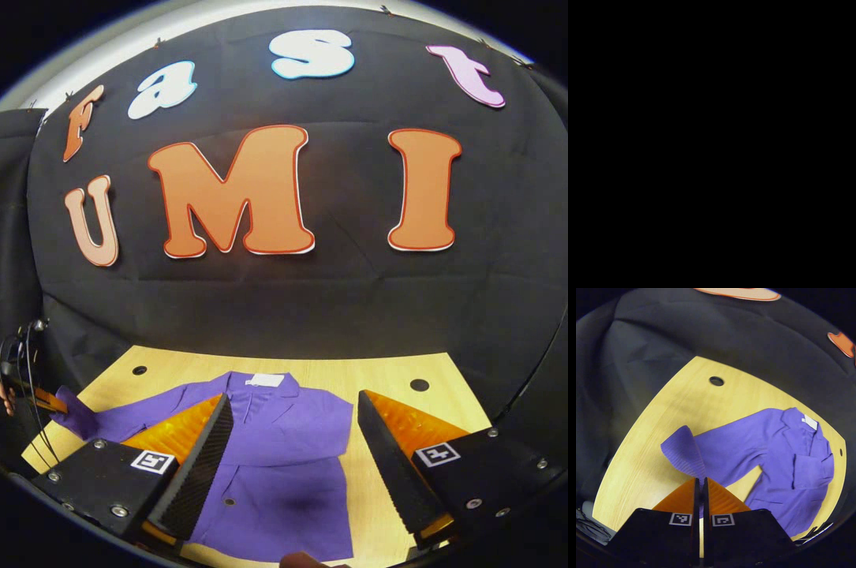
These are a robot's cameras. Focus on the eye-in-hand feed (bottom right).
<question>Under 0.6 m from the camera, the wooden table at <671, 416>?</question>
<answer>yes</answer>
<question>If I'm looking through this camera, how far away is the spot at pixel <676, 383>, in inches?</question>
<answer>14.6 in</answer>
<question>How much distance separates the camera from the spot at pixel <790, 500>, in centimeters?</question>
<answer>27.7 cm</answer>
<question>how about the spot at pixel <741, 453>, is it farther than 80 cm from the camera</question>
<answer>no</answer>
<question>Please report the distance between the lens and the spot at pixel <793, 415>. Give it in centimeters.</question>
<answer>42.8 cm</answer>
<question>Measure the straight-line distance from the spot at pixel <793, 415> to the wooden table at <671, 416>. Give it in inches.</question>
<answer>17.5 in</answer>
